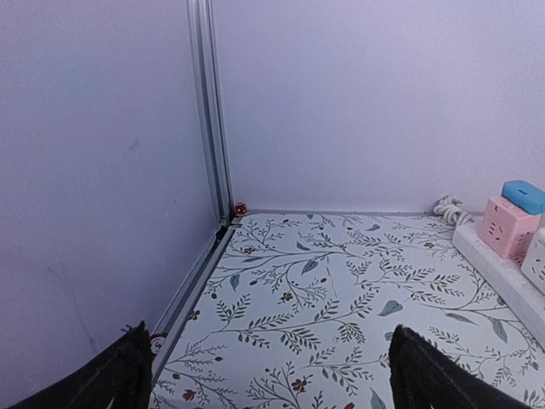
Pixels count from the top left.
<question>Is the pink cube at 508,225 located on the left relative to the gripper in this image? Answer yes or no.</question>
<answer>No.</answer>
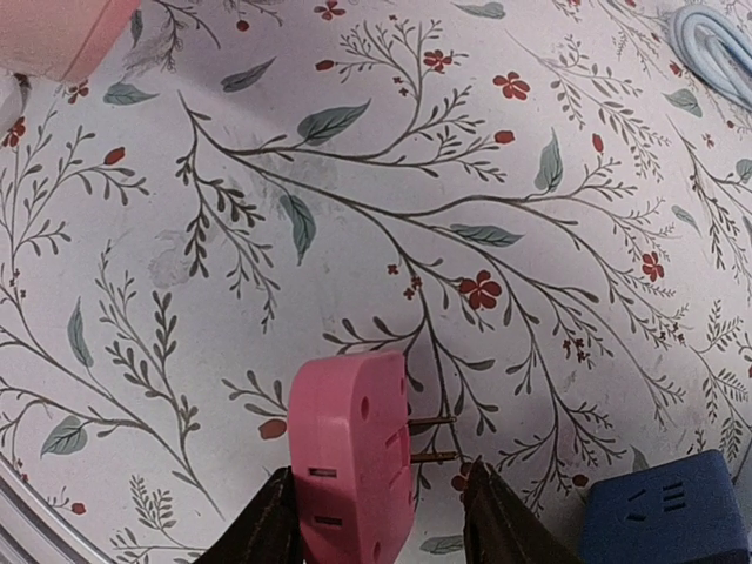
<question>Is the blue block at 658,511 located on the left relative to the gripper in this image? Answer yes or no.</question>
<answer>No.</answer>
